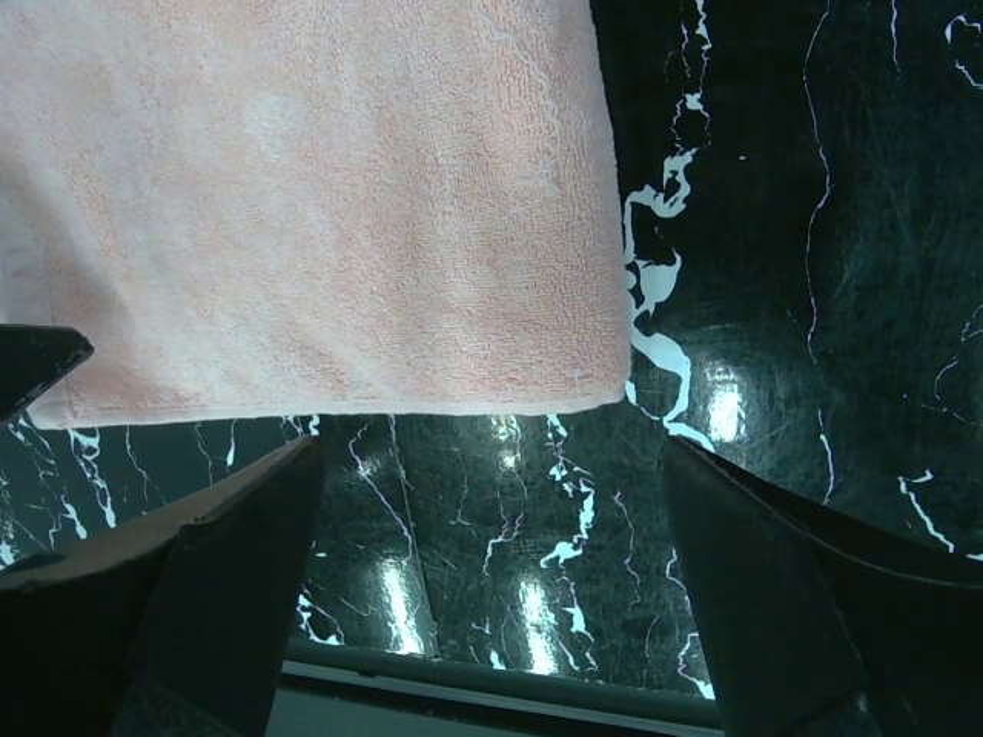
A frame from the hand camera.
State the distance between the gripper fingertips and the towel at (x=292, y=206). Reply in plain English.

The gap is 13.4 cm.

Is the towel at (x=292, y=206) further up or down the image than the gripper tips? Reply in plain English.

In the image, the towel at (x=292, y=206) appears further up.

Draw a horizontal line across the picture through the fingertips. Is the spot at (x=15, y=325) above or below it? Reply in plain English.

In the picture, the spot at (x=15, y=325) is above the fingertips.

